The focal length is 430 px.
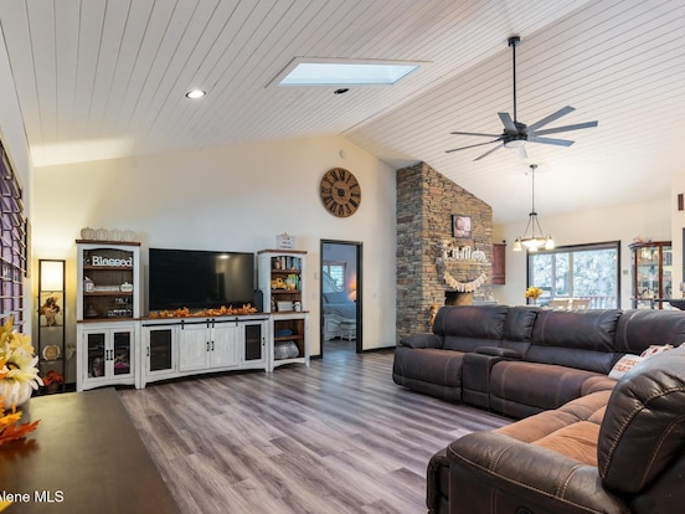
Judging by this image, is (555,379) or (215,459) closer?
(215,459)

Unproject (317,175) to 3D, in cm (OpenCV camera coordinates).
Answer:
(-44, -139, 739)

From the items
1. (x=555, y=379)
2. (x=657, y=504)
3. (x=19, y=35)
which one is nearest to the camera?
(x=657, y=504)

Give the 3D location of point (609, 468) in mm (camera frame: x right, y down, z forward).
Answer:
(768, 608, 1265)

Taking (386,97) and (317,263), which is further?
(317,263)

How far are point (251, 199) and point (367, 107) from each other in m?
2.24

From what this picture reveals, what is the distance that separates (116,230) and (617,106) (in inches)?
253

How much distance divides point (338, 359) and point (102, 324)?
3618 millimetres

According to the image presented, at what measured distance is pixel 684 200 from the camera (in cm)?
672

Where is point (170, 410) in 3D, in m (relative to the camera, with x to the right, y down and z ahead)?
(-1.72, 1.53, 4.30)

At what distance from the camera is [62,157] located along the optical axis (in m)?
4.91

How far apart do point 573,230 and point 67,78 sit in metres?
8.70

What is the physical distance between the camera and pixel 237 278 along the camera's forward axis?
628 cm

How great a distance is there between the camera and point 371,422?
395cm

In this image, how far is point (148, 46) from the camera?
9.04 ft

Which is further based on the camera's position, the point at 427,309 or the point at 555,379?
the point at 427,309

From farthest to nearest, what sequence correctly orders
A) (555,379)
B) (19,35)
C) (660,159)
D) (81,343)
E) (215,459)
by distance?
(660,159) > (81,343) > (555,379) > (215,459) > (19,35)

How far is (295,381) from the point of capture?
5.59 metres

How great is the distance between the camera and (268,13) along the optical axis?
278 centimetres

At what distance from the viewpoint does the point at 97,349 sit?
501cm

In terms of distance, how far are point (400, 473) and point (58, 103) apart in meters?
3.73

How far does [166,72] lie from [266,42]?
788 mm

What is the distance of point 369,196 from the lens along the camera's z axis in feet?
26.5
